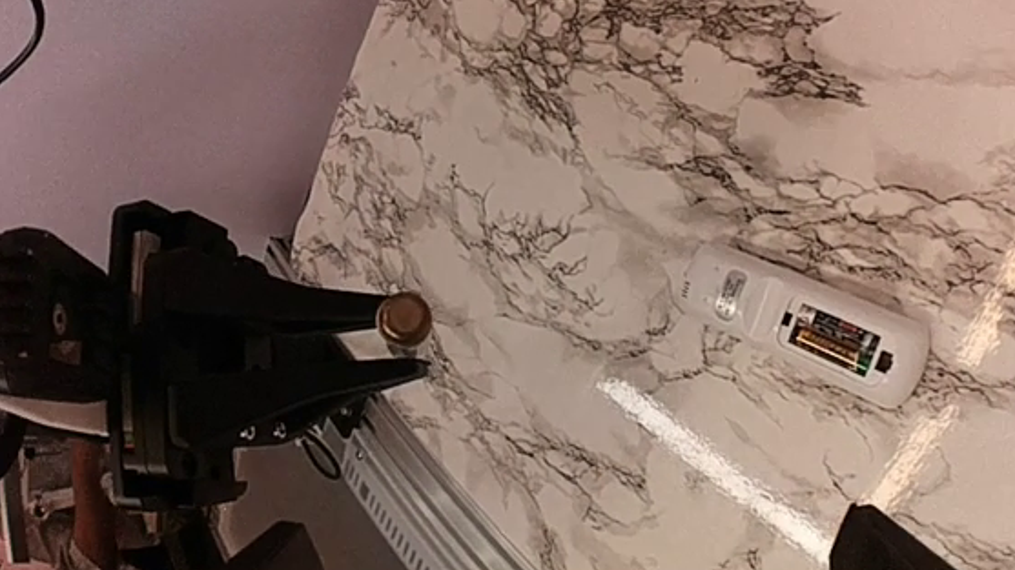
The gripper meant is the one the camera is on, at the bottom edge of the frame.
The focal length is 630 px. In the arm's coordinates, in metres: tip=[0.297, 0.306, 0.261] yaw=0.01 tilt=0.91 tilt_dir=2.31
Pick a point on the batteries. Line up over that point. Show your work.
Batteries: at (835, 339)
Going straight down, the gripper lands at: (887, 406)
Error right in the picture ≈ -0.025 m
Error up in the picture ≈ 0.034 m
Picture right, in the arm's axes = (cos(yaw), sin(yaw)) = (cos(0.01), sin(0.01)) = (1.000, 0.010)
Picture up, in the arm's axes = (-sin(yaw), cos(yaw)) = (-0.010, 1.000)
Move = error right · picture right + error up · picture up = -0.025 · (1.000, 0.010) + 0.034 · (-0.010, 1.000) = (-0.025, 0.034) m
New position = tip + move = (0.297, 0.306) + (-0.025, 0.034) = (0.272, 0.340) m
Length of the move = √((-0.025)² + 0.034²) = 0.042 m
Already lined up (within 0.02 m)? 0.042 ≥ 0.02, so no
